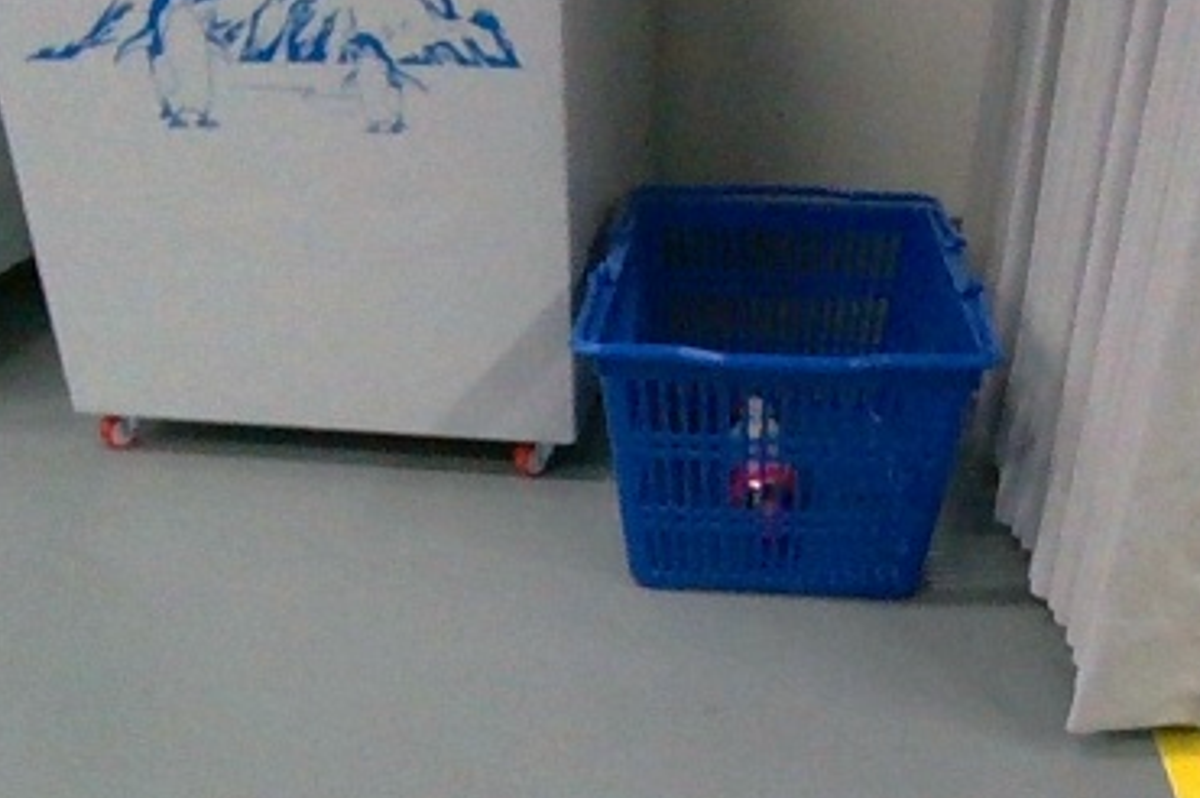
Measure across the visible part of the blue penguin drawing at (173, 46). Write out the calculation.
Real size ≈ 8.1 cm
Endpoints: (128, 42), (222, 52)
Size in pixels = sqrt((222 - 128)^2 + (52 - 42)^2) = 95 px
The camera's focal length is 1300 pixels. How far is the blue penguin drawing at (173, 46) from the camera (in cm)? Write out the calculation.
Distance = focal length * real size / size in pixels = 1300 * 8.1 / 95 = 110.8 cm
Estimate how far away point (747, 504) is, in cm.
106.4
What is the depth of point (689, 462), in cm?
104.3
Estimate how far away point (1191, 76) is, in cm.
73.9
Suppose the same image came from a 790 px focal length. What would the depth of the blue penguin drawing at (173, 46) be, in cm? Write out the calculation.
Distance = focal length * real size / size in pixels = 790 * 8.1 / 95 = 67.4 cm
